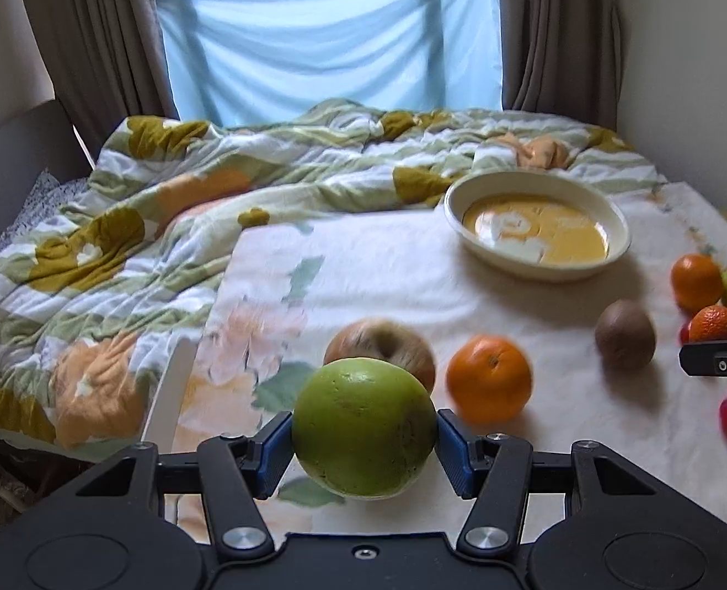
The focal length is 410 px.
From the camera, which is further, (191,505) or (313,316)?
(313,316)

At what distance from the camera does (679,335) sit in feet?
0.887

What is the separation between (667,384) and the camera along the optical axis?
250 mm

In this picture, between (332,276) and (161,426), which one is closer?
(161,426)

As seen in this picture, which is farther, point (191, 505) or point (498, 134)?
point (498, 134)

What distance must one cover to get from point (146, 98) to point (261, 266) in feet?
4.240

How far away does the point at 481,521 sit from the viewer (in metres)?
0.064

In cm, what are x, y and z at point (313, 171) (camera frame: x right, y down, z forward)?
(-11.8, -29.6, 94.7)

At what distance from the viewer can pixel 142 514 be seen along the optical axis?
2.32 inches

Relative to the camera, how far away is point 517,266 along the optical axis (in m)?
0.336

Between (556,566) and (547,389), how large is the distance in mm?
243

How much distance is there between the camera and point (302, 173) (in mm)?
948

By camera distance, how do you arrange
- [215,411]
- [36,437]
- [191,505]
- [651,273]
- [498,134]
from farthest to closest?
[498,134], [36,437], [651,273], [215,411], [191,505]

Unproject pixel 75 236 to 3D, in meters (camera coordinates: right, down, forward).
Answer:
(-0.692, -0.155, 0.809)

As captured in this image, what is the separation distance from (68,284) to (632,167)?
1398 mm

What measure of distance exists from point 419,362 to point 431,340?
7.9 centimetres

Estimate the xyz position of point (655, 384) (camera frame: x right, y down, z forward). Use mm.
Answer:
(224, 64, 253)

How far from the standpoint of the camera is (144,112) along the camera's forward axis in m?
1.273

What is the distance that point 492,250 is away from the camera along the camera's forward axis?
33.8cm

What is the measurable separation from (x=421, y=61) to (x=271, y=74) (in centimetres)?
57.4

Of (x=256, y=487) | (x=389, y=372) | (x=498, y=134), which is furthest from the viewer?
(x=498, y=134)

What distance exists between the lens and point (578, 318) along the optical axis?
12.34 inches

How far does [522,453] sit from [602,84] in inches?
63.82
